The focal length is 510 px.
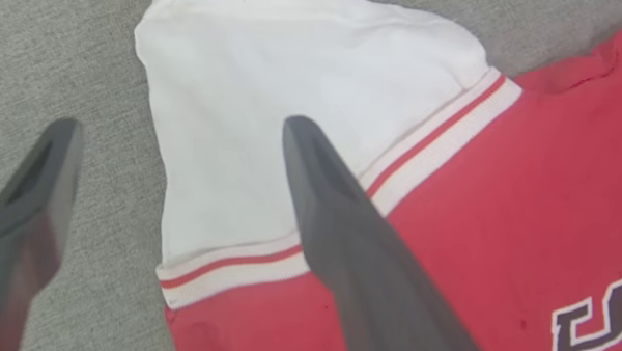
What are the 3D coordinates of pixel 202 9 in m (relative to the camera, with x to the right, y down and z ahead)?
(-0.045, -0.071, 0.208)

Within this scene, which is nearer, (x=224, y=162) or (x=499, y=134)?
(x=224, y=162)

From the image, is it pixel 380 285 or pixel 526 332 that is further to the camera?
pixel 526 332

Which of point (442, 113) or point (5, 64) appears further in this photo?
point (442, 113)

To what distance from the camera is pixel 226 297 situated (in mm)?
215

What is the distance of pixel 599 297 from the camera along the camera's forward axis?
0.262m

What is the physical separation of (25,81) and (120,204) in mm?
67

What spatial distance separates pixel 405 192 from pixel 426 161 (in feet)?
0.053

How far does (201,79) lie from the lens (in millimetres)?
208

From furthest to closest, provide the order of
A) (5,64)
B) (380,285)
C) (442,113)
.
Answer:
(442,113)
(5,64)
(380,285)

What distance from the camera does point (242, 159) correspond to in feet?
0.699

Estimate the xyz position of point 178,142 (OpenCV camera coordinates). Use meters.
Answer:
(-0.055, -0.013, 0.209)

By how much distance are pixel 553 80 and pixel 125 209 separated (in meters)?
0.201

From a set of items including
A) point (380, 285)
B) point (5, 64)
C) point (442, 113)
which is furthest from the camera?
point (442, 113)

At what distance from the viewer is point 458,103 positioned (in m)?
0.233

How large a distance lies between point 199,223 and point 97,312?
54 millimetres

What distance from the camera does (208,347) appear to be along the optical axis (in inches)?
8.39

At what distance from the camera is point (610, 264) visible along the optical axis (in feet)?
0.863

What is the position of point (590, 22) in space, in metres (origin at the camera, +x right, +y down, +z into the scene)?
(0.133, -0.074, 0.262)

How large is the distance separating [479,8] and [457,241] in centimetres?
10.7

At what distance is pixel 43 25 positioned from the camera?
0.196 metres

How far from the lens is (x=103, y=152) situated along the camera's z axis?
0.662 ft

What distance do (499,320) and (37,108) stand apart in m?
0.218
